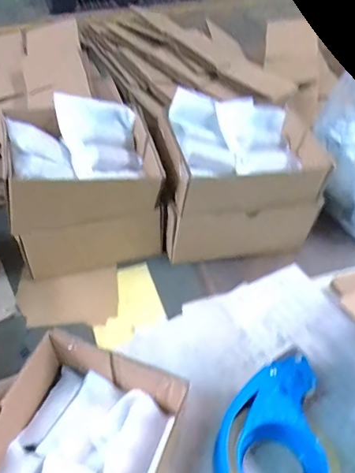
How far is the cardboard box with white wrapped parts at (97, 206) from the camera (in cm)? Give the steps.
Edges: (62, 93), (62, 276)
Real span ≈ 24.3 cm
Apparent span = 276 - 93 = 183 px
Focal length ≈ 470 px
Distance from the camera = focal length · real span / apparent span = 470 · 24.3 / 183 = 62.4 cm
